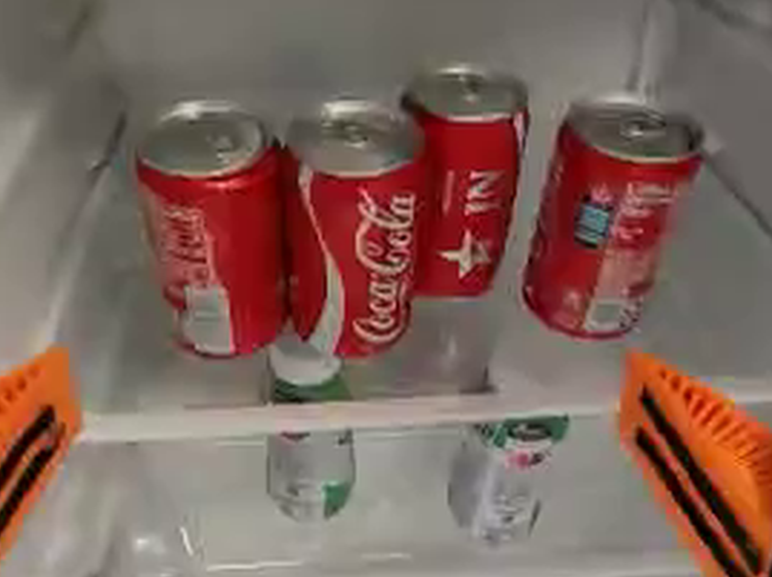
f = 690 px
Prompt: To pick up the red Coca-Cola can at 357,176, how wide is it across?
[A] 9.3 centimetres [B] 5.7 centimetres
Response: [B]

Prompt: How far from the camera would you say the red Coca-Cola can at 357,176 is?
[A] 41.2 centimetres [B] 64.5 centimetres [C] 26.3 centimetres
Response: [C]

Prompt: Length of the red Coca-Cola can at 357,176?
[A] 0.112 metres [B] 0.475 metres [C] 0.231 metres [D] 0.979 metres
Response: [A]

